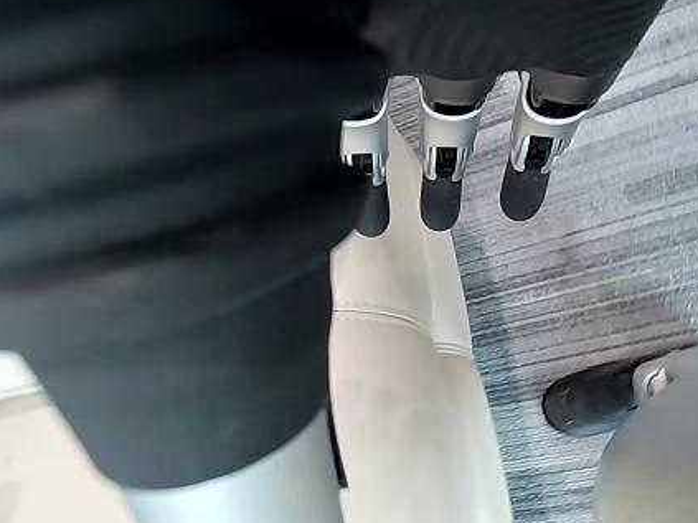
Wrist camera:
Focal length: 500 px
Determine the distance from the spot at 580,310 to the spot at 426,390. Measure in centimeters. A rough figure will do. -> 31 cm.
Roughly how far is the spot at 395,256 from the spot at 386,413 in the actual scene (centimeters)? A rough figure will do. -> 13 cm.
What's the distance between the spot at 327,256 and the spot at 207,373 (centimeters)? A rough figure will do. -> 2 cm.
Where along the depth axis is the spot at 426,390, counting from the camera (centimeters)? A rough figure will do. -> 34 cm.
Is the gap between the camera and the spot at 327,256 smaller than 10 cm? -> Yes.
